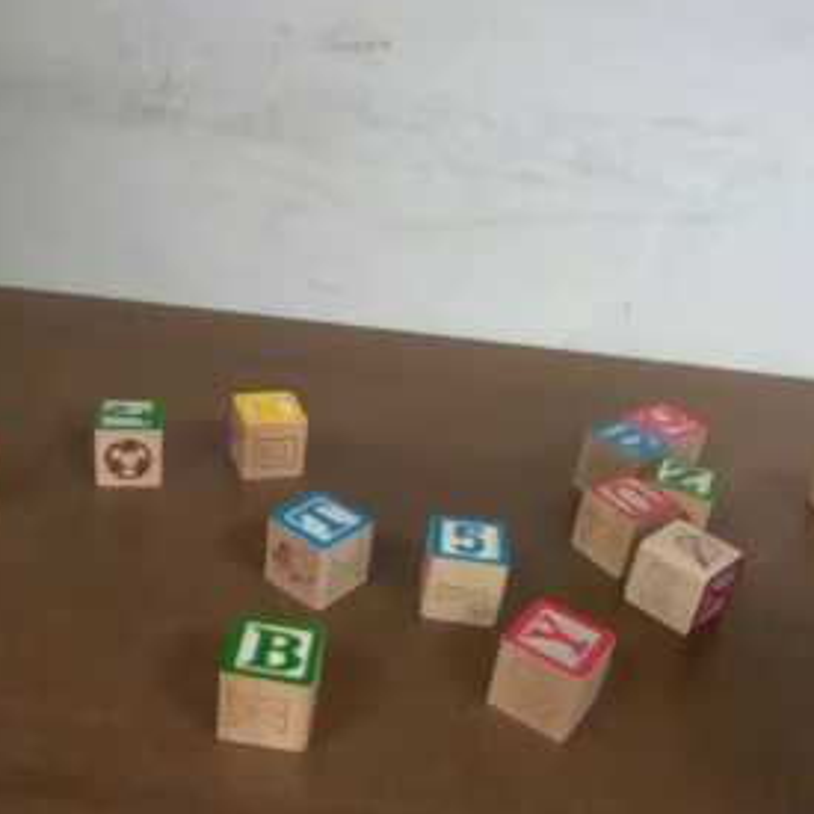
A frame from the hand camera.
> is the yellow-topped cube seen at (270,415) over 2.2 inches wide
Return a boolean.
false
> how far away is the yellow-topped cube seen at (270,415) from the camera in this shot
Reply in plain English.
About 17.8 inches.
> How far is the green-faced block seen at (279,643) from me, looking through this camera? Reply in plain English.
The green-faced block seen at (279,643) sits about 12.5 inches away.
